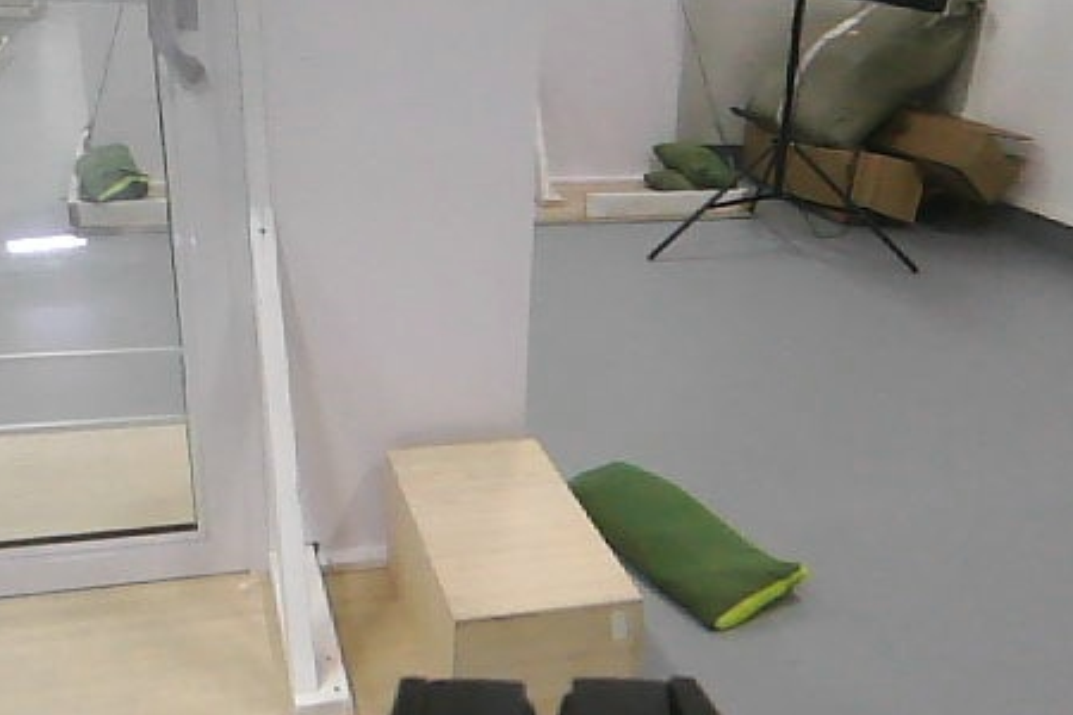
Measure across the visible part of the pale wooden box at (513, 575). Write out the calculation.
True size ≈ 28.6 cm
Opposite edges: (409, 612), (603, 545)
Size in pixels = √((603 - 409)² + (612 - 545)²) = 205 px
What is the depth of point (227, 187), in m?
1.606
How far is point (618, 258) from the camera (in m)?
3.771
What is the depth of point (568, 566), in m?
1.506
